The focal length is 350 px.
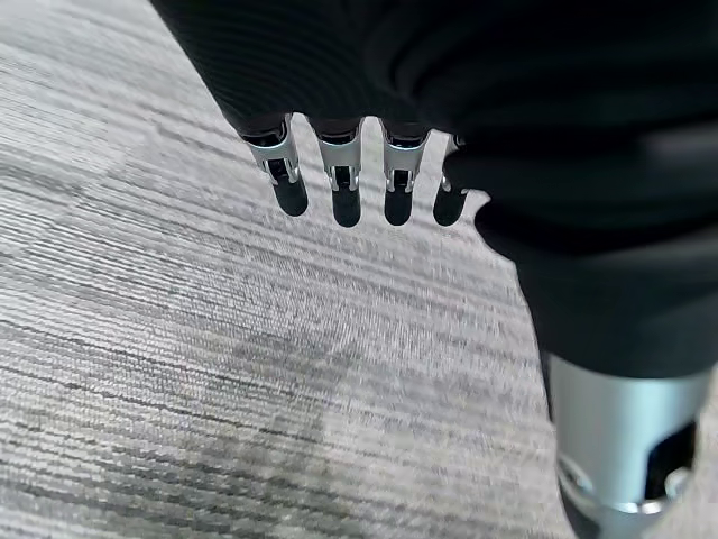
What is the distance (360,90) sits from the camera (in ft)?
0.249

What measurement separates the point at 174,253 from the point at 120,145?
0.148m

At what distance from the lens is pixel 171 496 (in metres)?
0.192

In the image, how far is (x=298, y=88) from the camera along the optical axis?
7.7 centimetres

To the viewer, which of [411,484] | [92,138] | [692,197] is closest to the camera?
[692,197]

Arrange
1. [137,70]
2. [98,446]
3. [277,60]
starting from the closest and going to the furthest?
[277,60] < [98,446] < [137,70]

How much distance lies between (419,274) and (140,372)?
0.832 ft

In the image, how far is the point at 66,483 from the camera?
0.181 m

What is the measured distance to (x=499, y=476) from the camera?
0.261m

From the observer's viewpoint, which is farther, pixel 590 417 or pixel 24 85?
pixel 24 85

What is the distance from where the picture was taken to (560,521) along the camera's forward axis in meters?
0.255

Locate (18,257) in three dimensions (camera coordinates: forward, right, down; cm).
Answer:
(24.1, -24.0, -2.2)

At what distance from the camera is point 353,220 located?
0.191 m

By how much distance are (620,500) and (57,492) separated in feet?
0.795

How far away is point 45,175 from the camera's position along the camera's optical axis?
289 mm

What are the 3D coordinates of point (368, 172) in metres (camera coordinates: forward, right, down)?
(0.459, 0.002, -0.153)

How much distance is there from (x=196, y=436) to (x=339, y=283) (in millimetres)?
164

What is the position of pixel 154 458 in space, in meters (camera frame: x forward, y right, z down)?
(0.200, -0.120, 0.096)

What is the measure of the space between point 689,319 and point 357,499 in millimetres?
215

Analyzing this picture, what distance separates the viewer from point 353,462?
0.234m

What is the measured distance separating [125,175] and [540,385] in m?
0.425

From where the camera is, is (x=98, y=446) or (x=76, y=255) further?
(x=76, y=255)

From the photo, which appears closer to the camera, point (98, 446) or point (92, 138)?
point (98, 446)
